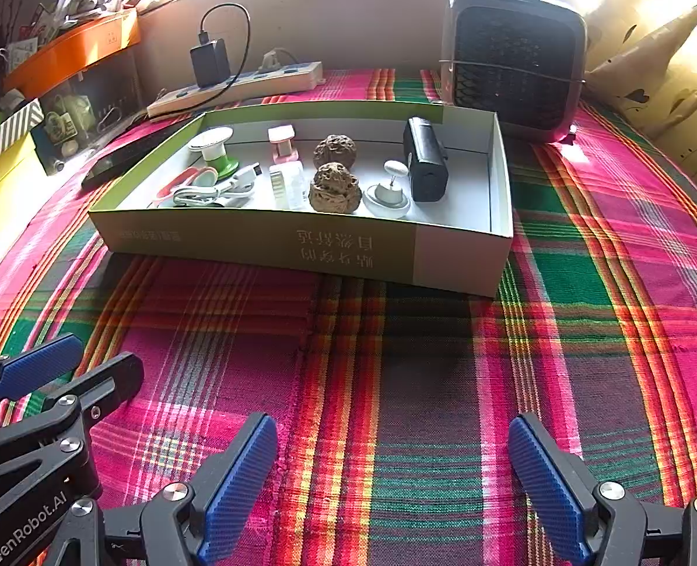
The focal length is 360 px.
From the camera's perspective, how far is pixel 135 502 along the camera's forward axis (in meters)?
0.101

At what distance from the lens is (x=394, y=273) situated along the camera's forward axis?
0.156 meters

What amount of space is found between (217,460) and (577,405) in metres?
0.125

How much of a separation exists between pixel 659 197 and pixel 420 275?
24.6cm

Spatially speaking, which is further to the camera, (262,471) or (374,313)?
(374,313)

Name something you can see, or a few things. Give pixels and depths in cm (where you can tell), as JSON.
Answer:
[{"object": "white cable", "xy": [218, 187]}, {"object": "small heater", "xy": [515, 62], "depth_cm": 21.9}]

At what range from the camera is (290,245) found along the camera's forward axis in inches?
6.29

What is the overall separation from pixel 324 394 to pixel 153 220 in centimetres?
13.1

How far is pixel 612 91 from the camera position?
1.231 ft

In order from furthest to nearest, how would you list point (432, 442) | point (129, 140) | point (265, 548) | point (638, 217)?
point (129, 140), point (638, 217), point (432, 442), point (265, 548)

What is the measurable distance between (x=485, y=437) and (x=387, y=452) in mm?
35

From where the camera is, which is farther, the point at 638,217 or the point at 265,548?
the point at 638,217

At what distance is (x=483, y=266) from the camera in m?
0.138

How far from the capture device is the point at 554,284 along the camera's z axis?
6.04 inches

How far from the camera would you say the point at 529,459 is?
0.085m

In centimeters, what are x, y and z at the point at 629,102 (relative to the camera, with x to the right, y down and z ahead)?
(41.7, -30.3, 37.8)

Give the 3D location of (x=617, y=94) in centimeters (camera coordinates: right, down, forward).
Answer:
(38.9, -30.6, 37.3)

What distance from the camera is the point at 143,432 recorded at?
122 millimetres
